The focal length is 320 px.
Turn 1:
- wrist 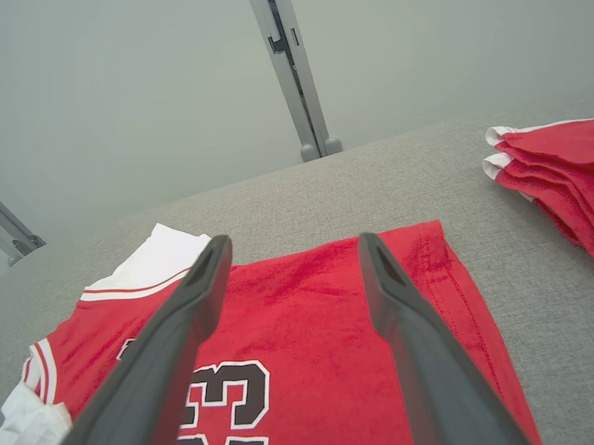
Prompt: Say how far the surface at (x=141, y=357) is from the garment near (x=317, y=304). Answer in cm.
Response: 20.1 cm

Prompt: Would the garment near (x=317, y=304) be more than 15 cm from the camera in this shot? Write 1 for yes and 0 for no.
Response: 1

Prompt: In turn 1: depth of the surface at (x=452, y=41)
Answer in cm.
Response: 67.4 cm

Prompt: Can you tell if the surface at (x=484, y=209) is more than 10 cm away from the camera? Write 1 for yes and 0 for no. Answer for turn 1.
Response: 1

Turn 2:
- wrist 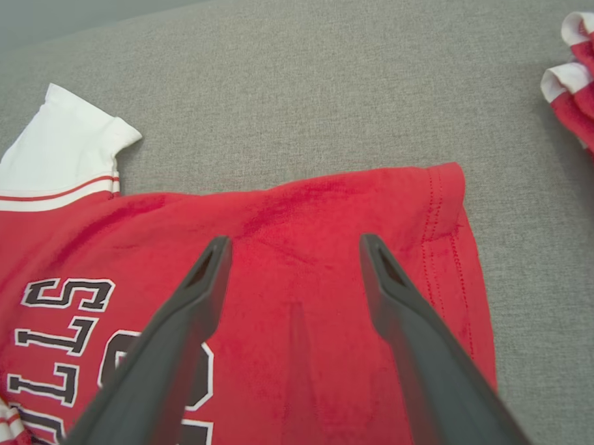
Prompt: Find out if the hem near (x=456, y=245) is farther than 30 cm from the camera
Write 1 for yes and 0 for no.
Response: 0

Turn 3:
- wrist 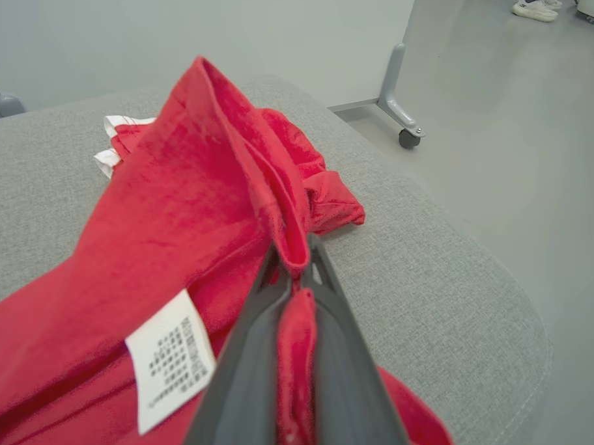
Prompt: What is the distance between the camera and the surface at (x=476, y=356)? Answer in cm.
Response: 21.8 cm

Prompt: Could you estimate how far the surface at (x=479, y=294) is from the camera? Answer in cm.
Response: 24.5 cm

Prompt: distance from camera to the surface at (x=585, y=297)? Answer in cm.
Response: 65.2 cm

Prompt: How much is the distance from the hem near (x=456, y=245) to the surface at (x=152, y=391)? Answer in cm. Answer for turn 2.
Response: 18.0 cm

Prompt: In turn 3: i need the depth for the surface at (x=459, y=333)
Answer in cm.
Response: 22.6 cm

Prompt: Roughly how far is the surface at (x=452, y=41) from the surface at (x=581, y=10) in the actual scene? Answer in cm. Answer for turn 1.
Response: 24.8 cm

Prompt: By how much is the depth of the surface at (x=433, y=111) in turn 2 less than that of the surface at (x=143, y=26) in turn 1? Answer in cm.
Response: 45.8 cm

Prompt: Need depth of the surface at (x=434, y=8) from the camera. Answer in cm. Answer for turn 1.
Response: 63.9 cm

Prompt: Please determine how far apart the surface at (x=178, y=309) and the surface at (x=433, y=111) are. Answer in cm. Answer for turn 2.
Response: 21.8 cm

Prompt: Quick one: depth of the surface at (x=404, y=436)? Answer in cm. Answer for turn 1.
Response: 18.2 cm

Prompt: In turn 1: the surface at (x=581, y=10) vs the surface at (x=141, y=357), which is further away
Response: The surface at (x=581, y=10)

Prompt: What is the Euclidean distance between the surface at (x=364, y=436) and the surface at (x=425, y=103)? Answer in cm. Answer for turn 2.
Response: 21.3 cm

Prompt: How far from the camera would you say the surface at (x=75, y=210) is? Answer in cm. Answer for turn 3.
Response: 24.9 cm

